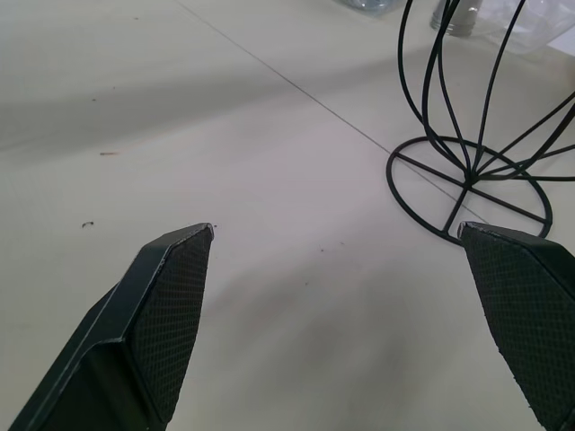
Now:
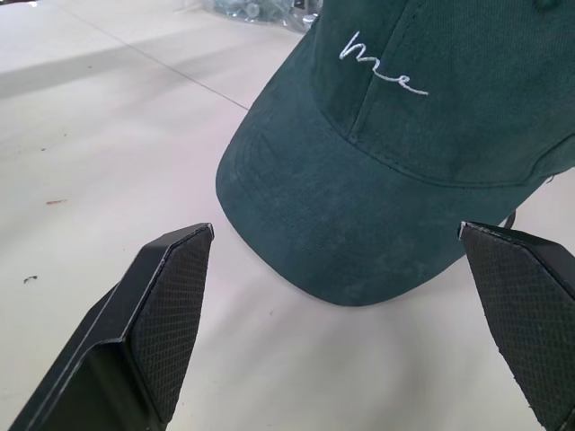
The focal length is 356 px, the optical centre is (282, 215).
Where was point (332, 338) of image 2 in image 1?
[351, 318]
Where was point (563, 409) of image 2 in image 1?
on the gripper
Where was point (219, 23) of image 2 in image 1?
out of view
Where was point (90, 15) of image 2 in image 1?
out of view
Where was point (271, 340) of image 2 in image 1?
[296, 313]
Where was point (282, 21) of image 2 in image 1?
out of view
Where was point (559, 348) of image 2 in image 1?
on the gripper
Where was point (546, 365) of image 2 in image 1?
on the gripper
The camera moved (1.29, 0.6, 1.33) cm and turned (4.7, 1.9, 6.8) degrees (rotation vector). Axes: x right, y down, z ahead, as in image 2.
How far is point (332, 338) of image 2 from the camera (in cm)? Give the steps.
Match in image 1: (351, 318)
Lens distortion: small
Without the rotation = (351, 318) rotated by (-4.7, -1.9, -6.8) degrees = (354, 341)
Disparity in x = 354 - 332 = 22 px
Pixels from centre = 354 - 282 = 72 px
Depth = (focal length × move right - pixels from centre × move ahead) / disparity = (356 × 1.29 - 72 × 1.33) / 22 = (459.24 - 95.76) / 22 = 363.48 / 22 = 16.5 cm
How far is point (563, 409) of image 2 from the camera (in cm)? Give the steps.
Match in image 1: it moves with the camera, so can't triangulate
Estimated depth ≈ 6.4 cm
